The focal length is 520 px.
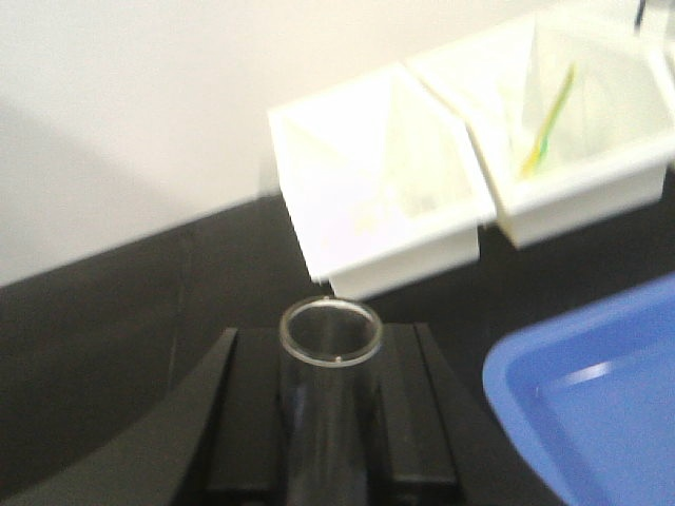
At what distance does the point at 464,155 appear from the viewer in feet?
1.30

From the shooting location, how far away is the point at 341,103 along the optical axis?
22.12 inches

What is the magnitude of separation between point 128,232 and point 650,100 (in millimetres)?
582

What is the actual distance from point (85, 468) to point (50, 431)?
43.5cm

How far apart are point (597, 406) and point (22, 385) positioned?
0.49 meters

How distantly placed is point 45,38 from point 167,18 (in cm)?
12.8

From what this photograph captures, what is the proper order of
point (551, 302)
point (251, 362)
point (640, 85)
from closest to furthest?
point (251, 362) → point (551, 302) → point (640, 85)

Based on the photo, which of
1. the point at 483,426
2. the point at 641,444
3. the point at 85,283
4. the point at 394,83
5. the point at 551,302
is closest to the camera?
the point at 483,426

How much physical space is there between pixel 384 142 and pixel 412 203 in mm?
115

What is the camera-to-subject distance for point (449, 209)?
0.40 m

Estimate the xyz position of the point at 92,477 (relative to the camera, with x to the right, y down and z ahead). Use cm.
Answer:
(-2.9, 3.1, 6.6)

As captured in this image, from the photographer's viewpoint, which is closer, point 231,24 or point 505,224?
point 505,224

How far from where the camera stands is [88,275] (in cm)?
63.7

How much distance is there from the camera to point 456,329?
38.2 centimetres

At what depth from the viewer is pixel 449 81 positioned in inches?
21.74

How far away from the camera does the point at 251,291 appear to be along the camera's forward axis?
50.6 cm

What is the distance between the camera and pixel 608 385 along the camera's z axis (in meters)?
0.31

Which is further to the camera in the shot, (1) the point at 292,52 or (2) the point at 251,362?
(1) the point at 292,52

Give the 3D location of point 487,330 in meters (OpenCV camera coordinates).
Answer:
(0.120, 0.072, 0.372)

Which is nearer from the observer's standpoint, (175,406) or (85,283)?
(175,406)

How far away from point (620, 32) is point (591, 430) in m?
0.34

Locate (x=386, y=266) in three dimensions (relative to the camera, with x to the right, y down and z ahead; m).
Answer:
(0.053, 0.029, 0.420)

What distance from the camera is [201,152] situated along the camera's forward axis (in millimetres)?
633
